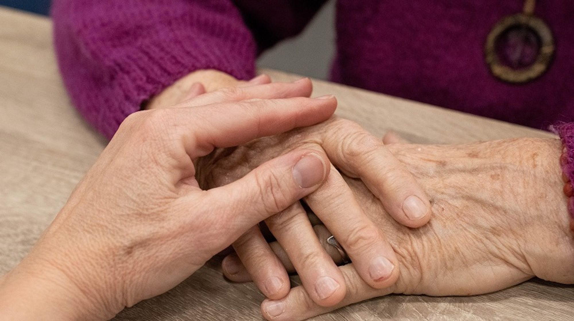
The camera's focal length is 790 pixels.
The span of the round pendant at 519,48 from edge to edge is 5.0cm.
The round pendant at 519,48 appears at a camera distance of 54.2cm.
